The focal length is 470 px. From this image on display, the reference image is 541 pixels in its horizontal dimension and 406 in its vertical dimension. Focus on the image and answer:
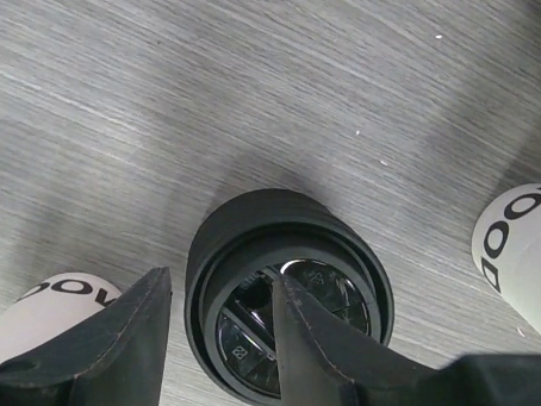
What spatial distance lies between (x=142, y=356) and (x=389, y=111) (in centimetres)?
18.5

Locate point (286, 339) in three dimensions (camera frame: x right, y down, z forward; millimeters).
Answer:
(4, 34, 115)

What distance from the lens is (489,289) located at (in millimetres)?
280

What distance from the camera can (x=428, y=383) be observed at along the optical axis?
1.63 inches

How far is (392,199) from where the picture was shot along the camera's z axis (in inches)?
10.05

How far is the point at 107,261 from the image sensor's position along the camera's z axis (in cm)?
24.1

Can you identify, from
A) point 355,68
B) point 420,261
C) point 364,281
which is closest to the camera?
point 364,281

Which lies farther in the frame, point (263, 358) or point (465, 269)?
point (465, 269)

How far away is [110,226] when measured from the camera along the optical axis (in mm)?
236

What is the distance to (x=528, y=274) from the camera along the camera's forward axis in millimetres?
216

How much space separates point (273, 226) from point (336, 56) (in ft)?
0.313

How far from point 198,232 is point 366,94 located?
10.8 cm

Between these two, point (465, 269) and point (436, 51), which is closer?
point (436, 51)

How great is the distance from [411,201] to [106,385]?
0.703ft

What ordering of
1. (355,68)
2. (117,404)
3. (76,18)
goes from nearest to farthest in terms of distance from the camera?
(117,404)
(76,18)
(355,68)

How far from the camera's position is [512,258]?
0.228 meters

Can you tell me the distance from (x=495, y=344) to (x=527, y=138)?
125 millimetres

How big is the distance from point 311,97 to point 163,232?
0.101 metres

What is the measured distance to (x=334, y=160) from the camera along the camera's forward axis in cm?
24.5

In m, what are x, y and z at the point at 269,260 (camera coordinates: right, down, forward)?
(0.000, 0.022, 0.175)

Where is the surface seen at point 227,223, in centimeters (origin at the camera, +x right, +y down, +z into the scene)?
(-1.9, 0.9, 20.0)

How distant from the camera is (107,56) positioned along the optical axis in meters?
0.214

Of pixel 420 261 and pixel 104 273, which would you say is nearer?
pixel 104 273
